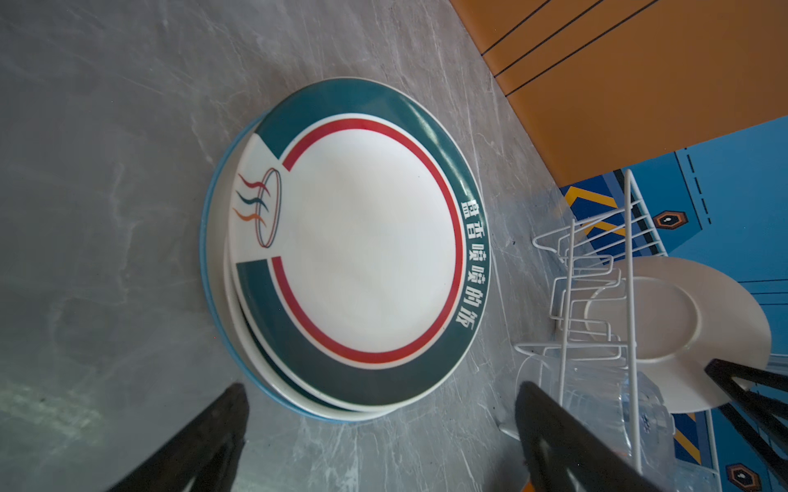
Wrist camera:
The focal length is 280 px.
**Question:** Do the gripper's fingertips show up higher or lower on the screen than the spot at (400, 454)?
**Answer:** higher

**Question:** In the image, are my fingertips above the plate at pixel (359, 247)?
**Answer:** no

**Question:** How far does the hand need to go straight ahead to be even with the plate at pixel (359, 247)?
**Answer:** 0.115 meters

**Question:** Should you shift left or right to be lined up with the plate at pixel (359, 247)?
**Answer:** left

